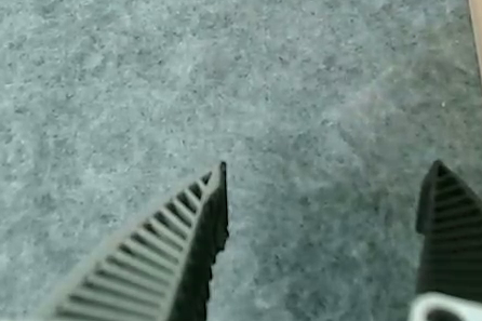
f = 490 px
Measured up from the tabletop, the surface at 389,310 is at zero centimetres.
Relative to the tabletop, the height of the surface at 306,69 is zero centimetres.
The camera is fifteen centimetres above the tabletop.
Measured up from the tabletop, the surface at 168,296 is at seven centimetres.
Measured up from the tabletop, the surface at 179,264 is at seven centimetres.
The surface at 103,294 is seven centimetres above the tabletop.
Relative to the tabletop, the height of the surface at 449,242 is six centimetres.
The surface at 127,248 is six centimetres above the tabletop.
